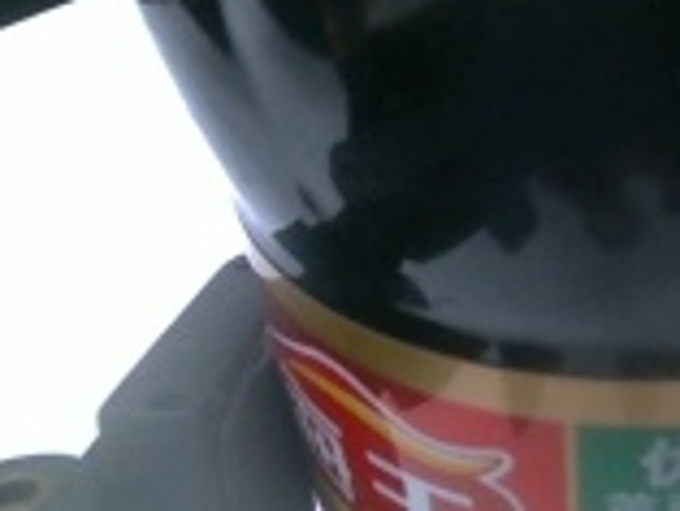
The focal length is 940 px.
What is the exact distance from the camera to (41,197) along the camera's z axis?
33.9 cm

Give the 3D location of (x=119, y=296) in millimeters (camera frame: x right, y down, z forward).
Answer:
(-61, 12, 287)

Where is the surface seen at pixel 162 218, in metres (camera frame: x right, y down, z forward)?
(-0.054, -0.012, 0.317)

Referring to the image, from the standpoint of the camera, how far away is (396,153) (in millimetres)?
37

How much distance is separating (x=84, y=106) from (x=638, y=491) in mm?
371

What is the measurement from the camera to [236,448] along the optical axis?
0.071m

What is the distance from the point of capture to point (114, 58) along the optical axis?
1.390 feet

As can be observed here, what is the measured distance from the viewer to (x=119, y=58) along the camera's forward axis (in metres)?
0.423

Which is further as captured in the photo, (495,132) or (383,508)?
(383,508)

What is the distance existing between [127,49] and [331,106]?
41.1cm

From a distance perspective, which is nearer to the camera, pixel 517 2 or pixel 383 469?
pixel 517 2

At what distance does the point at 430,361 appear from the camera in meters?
0.044

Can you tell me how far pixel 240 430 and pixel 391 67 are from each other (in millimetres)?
42

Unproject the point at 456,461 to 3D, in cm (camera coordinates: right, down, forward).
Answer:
(0.6, 1.0, 4.8)

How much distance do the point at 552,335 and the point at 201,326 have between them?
4.6 centimetres

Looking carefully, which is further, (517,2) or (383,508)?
(383,508)

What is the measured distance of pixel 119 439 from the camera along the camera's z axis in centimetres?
6.9

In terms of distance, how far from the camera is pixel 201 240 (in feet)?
0.995

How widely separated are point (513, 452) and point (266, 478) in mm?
34

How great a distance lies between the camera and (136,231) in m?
0.314

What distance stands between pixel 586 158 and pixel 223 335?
5.0 cm
